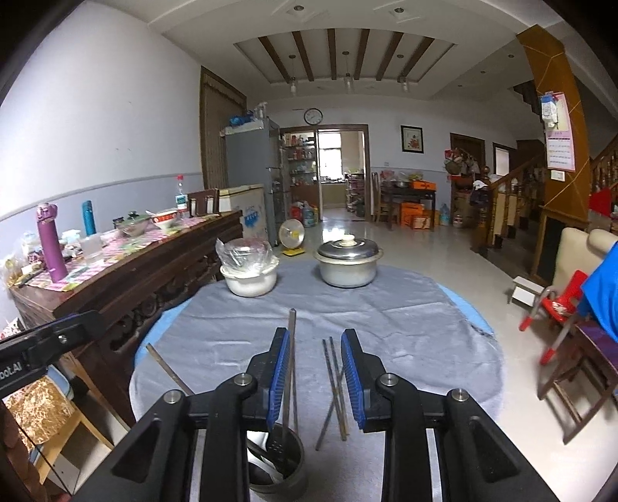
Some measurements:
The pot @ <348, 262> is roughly 204 millimeters across.
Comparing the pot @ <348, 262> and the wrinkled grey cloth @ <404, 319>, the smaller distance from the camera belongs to the wrinkled grey cloth.
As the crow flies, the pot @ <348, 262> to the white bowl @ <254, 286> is 278 millimeters.
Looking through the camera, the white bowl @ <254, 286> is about 669 millimeters away.
